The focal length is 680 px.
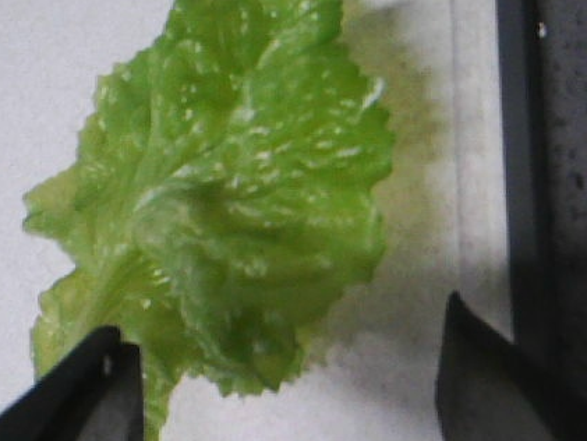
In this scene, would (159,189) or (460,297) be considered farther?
(159,189)

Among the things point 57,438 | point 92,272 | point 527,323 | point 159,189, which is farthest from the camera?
point 92,272

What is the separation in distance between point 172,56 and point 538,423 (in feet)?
0.433

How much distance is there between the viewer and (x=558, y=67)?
14.8 cm

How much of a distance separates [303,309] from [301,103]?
0.144 feet

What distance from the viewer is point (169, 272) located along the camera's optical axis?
0.159 metres

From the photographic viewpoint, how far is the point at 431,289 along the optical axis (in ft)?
0.492

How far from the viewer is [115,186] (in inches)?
7.60

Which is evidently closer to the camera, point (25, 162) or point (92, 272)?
point (92, 272)

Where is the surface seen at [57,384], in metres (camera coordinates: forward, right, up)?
(0.092, -0.031, -0.022)

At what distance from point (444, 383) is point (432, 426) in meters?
0.035

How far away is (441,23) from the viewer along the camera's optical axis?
0.514 feet

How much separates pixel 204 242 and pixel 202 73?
45mm

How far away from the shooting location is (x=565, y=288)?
14.1cm

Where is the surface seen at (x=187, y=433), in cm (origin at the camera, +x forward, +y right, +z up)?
(18.4, -2.8, -5.6)

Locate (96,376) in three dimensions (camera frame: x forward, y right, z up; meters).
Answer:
(0.095, -0.027, -0.021)

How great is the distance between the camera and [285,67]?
0.499ft

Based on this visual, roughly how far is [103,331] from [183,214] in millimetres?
53

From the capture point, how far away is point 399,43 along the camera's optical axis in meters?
0.162

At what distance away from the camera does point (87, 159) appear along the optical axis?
0.210 metres

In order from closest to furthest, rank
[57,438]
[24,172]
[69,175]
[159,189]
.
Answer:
[57,438]
[159,189]
[69,175]
[24,172]

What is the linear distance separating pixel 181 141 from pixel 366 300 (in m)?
0.059

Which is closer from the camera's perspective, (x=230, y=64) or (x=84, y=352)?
(x=84, y=352)
